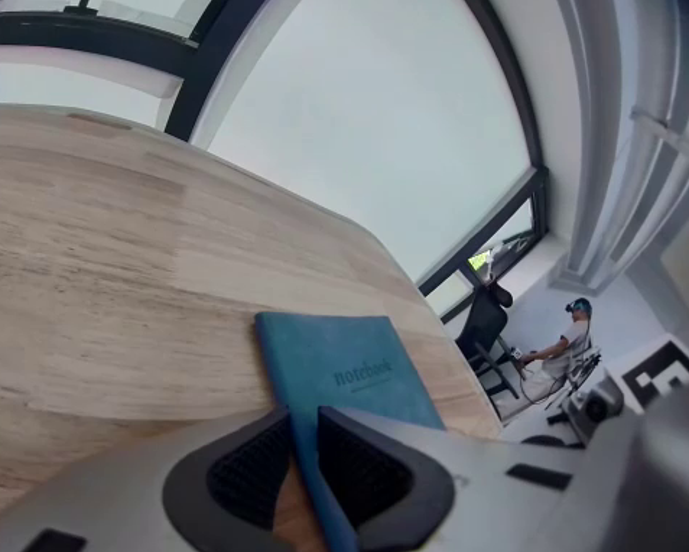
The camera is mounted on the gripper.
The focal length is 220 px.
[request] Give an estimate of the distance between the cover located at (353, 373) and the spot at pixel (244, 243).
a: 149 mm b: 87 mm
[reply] a
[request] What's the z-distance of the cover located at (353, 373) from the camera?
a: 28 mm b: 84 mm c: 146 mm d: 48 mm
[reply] c
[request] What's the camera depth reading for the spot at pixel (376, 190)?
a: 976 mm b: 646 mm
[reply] a
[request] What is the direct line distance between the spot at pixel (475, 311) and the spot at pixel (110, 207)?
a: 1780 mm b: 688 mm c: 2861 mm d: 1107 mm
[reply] a
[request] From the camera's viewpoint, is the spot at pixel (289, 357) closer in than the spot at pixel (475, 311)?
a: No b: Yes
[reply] b
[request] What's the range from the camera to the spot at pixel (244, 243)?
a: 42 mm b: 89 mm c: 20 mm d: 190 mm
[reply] d
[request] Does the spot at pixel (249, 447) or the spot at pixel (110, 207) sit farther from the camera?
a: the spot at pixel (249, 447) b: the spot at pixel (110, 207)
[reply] b
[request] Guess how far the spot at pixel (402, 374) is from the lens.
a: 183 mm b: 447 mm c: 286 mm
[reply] a
